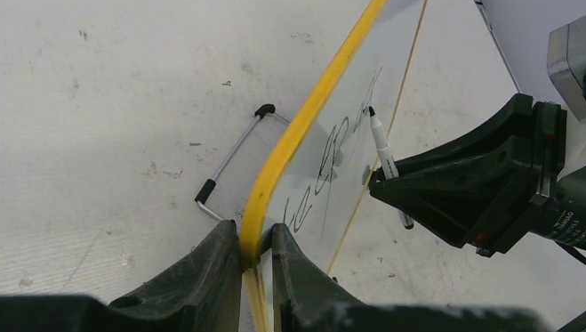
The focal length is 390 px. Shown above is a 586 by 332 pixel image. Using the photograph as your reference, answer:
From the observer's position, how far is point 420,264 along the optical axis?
49.6 centimetres

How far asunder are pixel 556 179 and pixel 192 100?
33.1cm

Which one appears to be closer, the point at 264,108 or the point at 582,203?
the point at 582,203

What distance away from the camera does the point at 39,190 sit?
307mm

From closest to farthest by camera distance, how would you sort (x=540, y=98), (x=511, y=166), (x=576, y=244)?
(x=511, y=166)
(x=576, y=244)
(x=540, y=98)

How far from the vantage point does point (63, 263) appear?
11.65 inches

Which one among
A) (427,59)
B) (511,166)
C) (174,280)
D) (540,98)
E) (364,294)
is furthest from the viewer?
(540,98)

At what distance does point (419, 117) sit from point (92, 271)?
50.2cm

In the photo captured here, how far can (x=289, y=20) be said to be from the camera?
1.787ft

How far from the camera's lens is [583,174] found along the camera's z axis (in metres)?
0.245

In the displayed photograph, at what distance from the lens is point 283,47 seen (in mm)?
518

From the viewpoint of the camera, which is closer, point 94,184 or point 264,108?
point 94,184

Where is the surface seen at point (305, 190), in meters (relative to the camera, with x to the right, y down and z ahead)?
(0.005, 0.011, 0.168)

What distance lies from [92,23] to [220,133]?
17.2 cm

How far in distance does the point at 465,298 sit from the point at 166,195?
41.0cm

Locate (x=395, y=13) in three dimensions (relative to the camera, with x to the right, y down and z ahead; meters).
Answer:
(0.055, -0.083, 0.218)

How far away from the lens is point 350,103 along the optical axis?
0.651 ft

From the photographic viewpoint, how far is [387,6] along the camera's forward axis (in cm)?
19.7

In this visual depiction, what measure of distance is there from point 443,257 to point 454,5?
0.549 m

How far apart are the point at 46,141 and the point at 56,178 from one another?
0.036 metres

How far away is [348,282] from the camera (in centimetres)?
43.0

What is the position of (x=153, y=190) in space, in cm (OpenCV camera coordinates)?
(-13.3, 2.4, 35.6)
